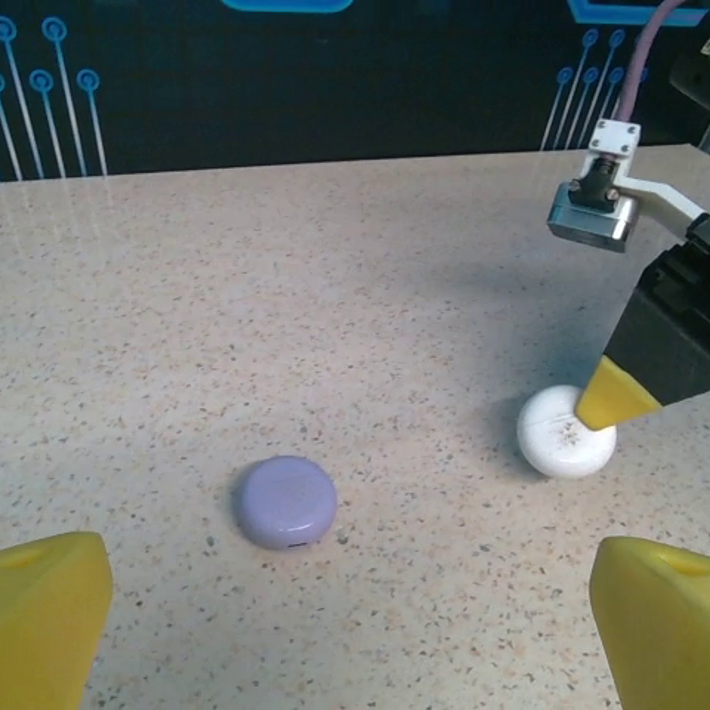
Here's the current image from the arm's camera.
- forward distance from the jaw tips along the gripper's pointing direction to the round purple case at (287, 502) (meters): 0.147
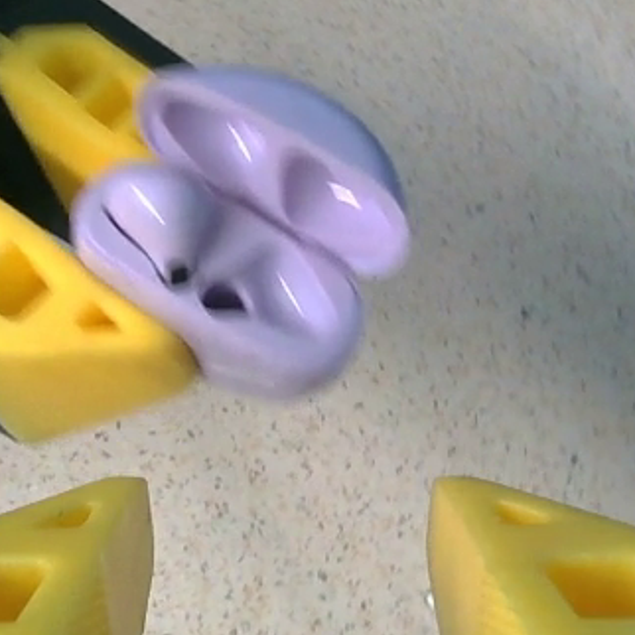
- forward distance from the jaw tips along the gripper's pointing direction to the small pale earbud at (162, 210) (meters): 0.034
